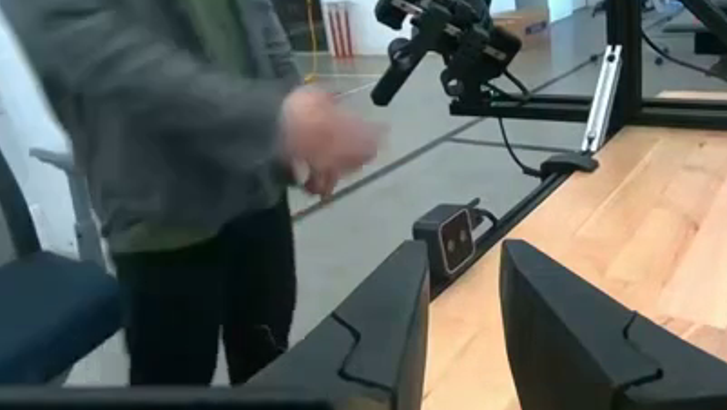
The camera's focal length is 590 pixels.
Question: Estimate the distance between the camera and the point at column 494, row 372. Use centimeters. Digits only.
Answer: 36.5

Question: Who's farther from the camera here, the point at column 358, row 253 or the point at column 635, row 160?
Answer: point at column 358, row 253

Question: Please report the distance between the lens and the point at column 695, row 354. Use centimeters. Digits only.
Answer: 6.4

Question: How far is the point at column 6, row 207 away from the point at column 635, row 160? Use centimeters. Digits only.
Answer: 116.0

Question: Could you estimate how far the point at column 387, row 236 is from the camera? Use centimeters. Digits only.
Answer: 241.1

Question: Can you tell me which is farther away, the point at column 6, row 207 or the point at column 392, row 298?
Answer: point at column 6, row 207

